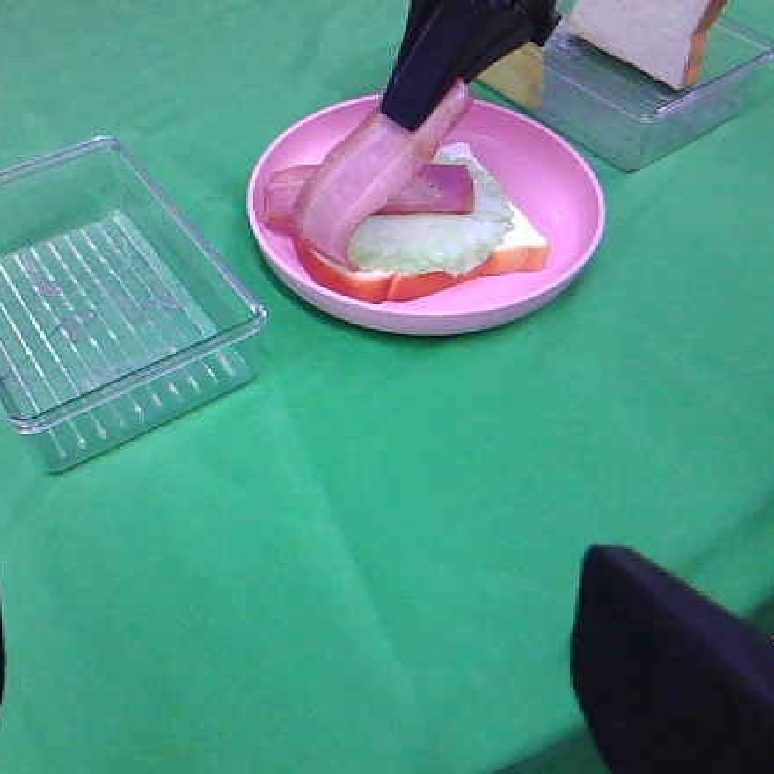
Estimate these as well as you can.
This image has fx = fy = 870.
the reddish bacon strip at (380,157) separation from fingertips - 14.9 in
